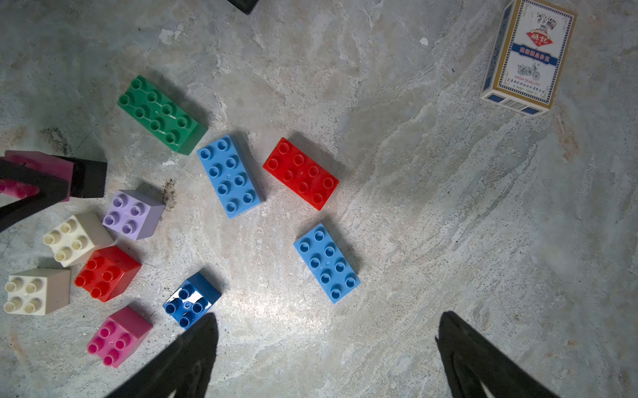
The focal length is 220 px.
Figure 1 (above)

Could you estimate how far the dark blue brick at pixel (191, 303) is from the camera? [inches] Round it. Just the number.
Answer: 8
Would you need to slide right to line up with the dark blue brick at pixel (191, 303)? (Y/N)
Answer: N
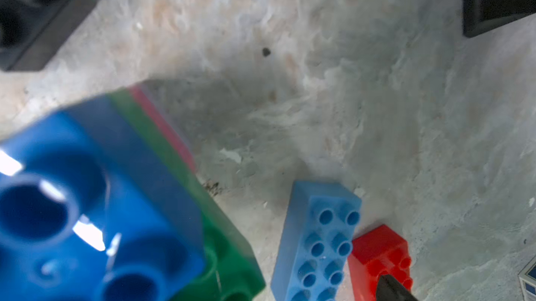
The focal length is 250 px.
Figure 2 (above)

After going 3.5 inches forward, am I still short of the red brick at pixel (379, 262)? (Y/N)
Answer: N
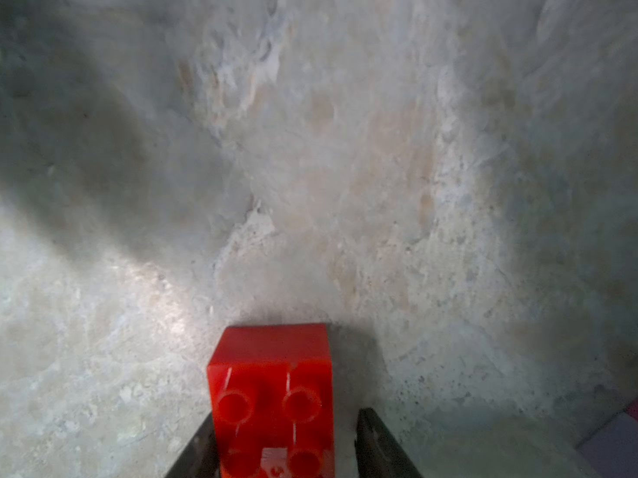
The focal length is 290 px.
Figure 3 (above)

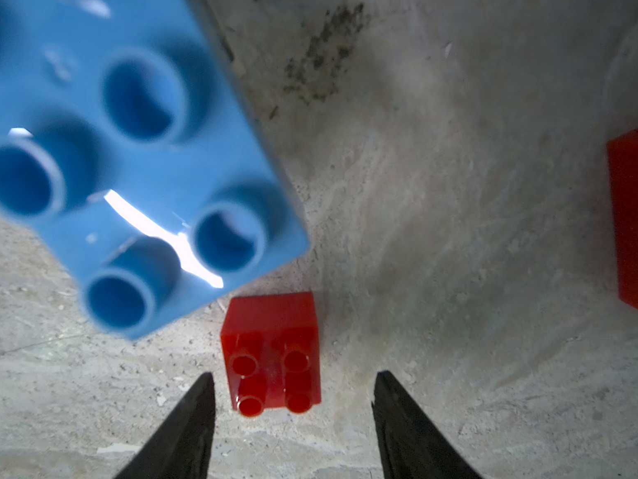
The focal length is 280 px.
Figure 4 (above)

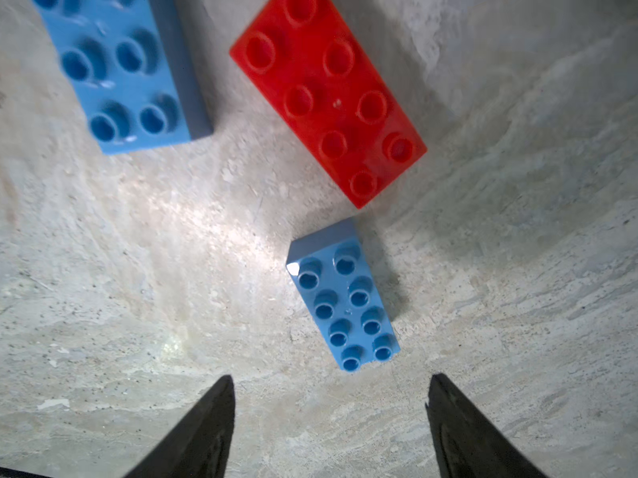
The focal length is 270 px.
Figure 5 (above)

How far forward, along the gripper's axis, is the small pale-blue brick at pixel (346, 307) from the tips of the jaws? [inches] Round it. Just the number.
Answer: 1
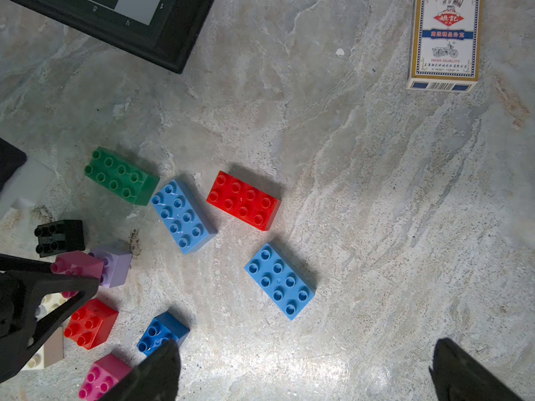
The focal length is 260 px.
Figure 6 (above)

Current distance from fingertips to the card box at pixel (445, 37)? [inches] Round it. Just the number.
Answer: 11
